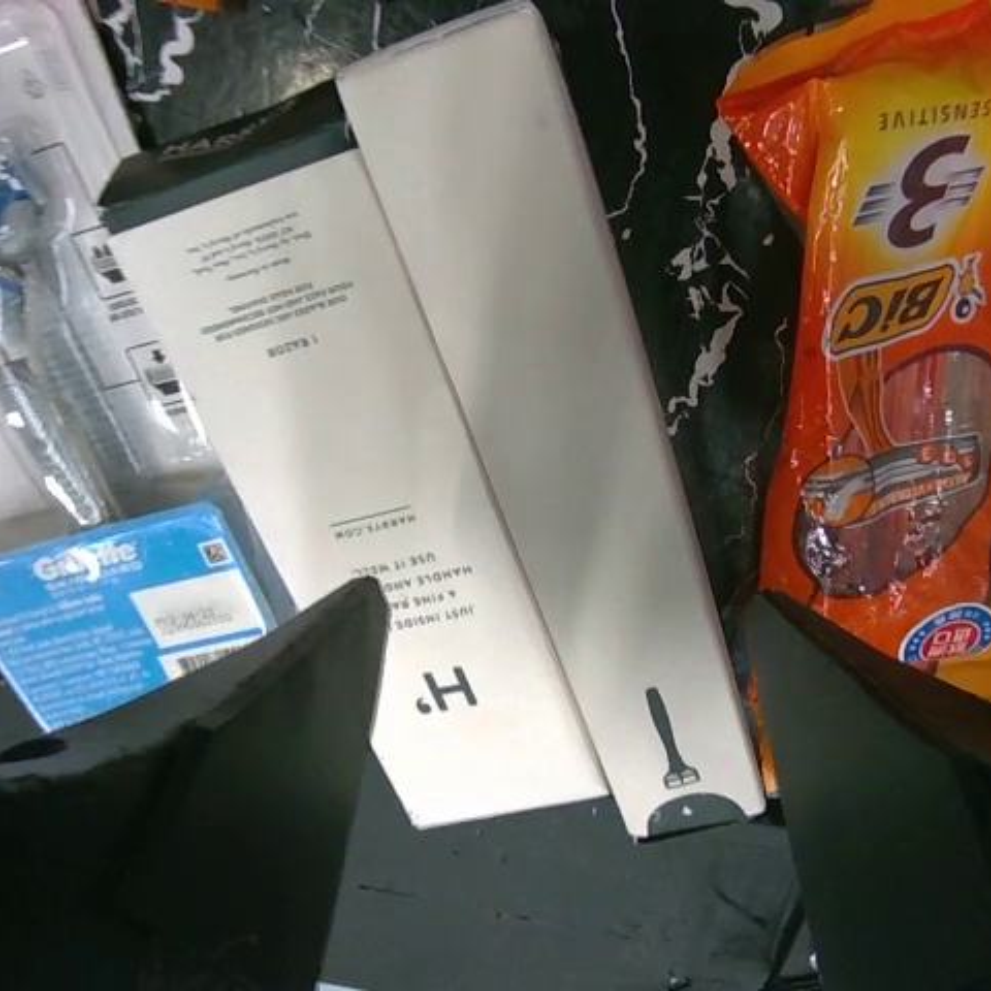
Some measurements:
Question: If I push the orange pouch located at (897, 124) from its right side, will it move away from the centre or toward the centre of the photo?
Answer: Toward the centre

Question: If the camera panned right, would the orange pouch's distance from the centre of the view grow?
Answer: No

